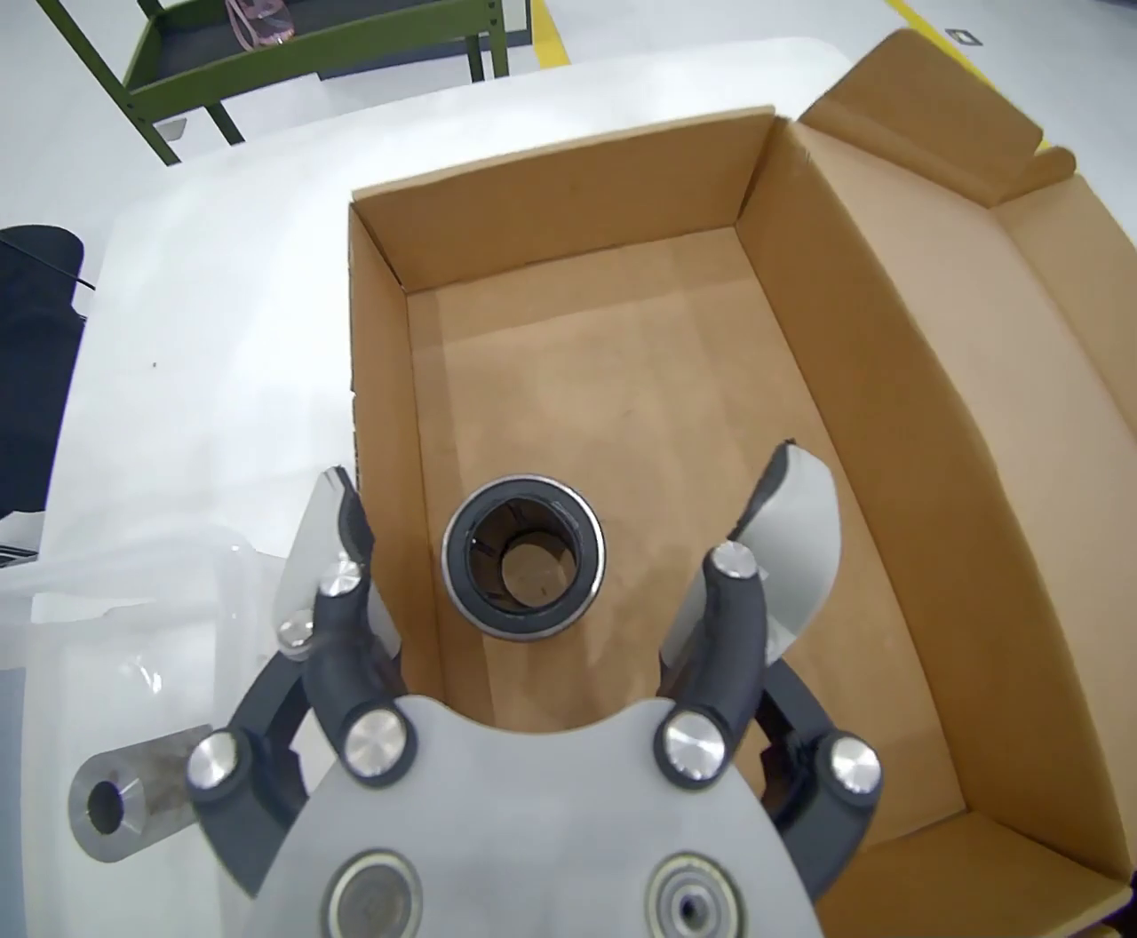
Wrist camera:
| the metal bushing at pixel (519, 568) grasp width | 5.0 cm |
